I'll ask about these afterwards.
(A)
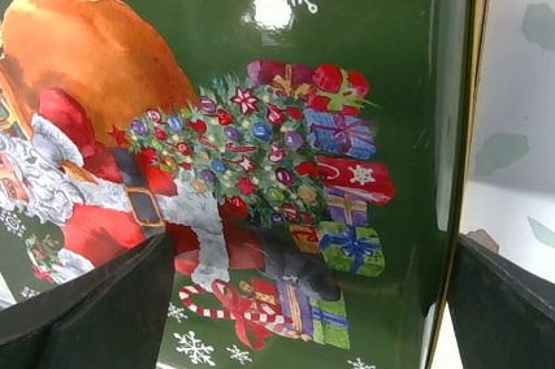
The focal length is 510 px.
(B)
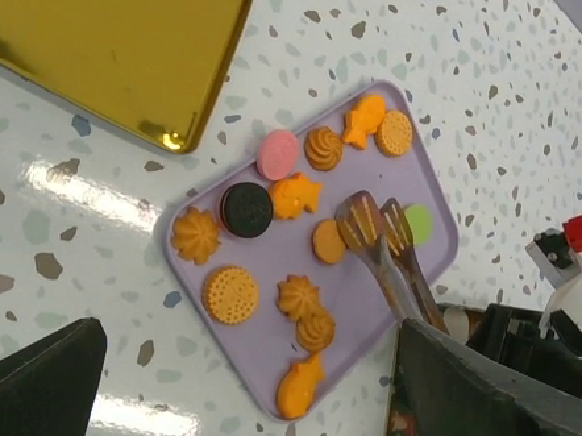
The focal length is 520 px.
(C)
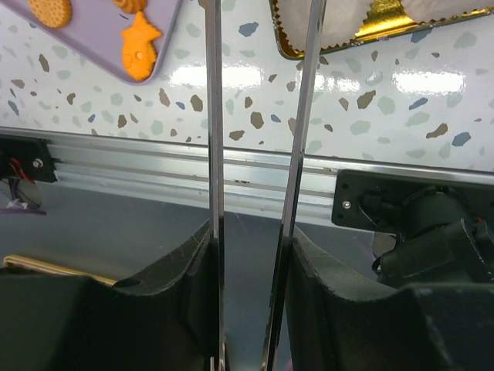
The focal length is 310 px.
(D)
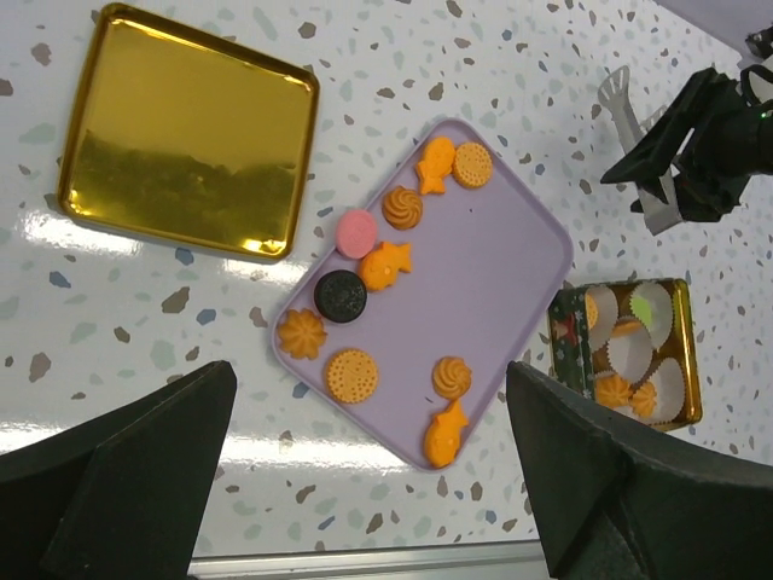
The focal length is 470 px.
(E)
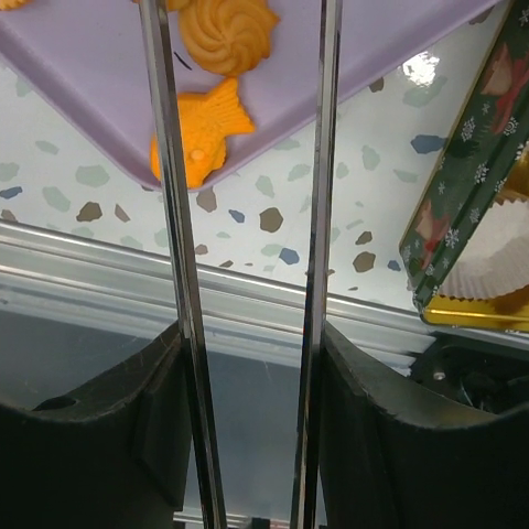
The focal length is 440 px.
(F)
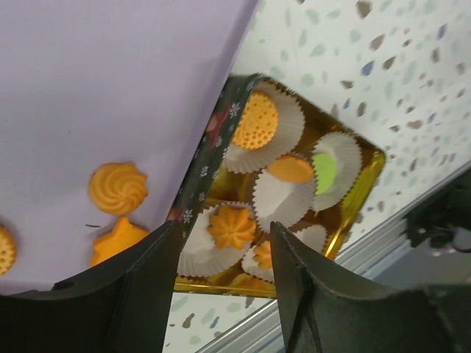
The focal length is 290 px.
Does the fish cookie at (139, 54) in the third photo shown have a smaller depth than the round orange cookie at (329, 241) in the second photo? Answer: Yes
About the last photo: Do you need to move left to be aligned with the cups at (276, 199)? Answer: No
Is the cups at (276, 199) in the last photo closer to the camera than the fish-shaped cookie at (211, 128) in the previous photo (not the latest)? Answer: No
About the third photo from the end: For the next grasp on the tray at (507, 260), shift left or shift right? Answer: Right
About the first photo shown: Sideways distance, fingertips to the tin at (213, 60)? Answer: Left by 0.7in
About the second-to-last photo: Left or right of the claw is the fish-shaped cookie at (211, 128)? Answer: Left
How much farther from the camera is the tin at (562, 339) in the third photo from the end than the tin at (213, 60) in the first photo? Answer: 15.8in
